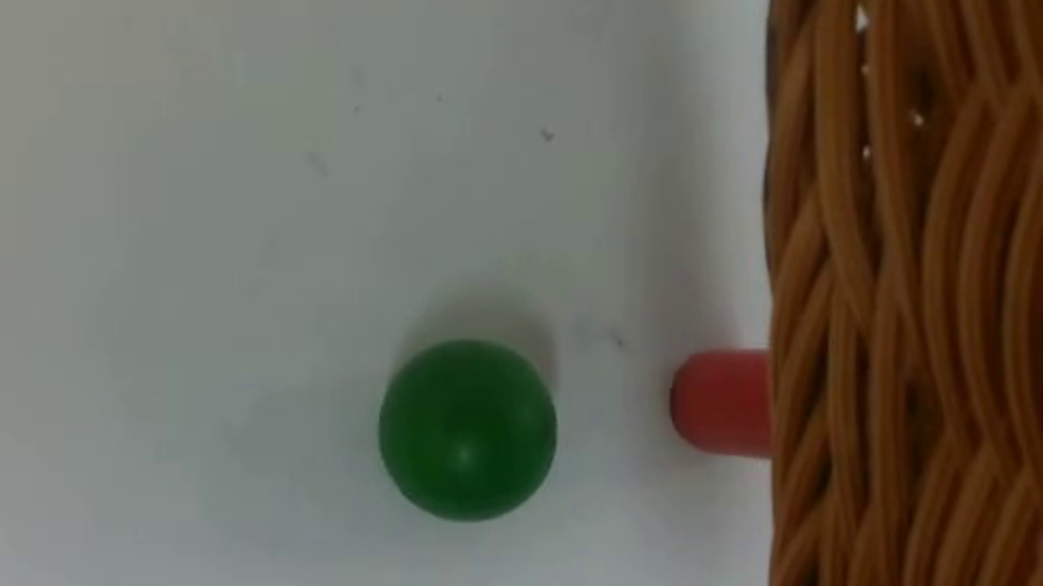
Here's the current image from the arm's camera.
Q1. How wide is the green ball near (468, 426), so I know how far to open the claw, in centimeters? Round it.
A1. 4 cm.

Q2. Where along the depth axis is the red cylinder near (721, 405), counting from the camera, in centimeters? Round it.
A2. 33 cm.

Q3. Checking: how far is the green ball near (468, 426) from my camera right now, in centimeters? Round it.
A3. 30 cm.

